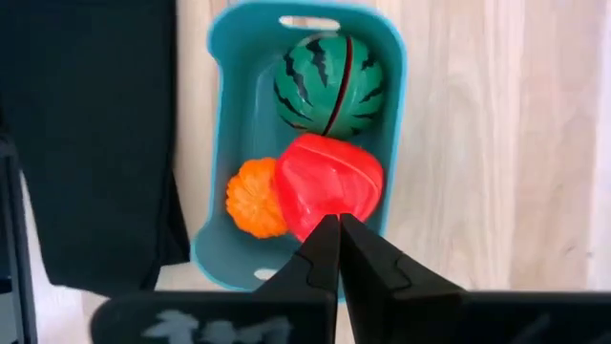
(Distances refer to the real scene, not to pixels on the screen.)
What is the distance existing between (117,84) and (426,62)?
21.3cm

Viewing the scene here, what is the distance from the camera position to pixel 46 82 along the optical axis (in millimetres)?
217

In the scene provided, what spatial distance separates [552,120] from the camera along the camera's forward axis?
199mm

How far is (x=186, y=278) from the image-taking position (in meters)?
0.239

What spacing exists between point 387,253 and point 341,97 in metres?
0.102

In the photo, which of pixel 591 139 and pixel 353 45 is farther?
pixel 591 139

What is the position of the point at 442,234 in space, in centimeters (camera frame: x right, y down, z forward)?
(9.5, 4.3, 21.5)

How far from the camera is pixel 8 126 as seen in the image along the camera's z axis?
0.226m

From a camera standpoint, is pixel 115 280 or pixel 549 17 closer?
pixel 549 17

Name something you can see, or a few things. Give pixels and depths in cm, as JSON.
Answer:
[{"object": "teal tupperware", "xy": [241, 124], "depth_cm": 20.7}, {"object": "flat black rectangle", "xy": [91, 135], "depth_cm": 22.1}]

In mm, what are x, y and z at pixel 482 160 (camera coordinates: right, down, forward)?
(118, -9, 207)

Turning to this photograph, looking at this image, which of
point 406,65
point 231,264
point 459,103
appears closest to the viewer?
point 406,65

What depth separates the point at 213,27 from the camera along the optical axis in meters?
0.164

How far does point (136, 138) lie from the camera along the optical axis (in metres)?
0.216

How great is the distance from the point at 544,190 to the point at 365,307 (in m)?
0.199

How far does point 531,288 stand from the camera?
0.697ft

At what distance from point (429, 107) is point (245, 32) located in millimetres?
126

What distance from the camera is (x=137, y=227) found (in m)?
0.214
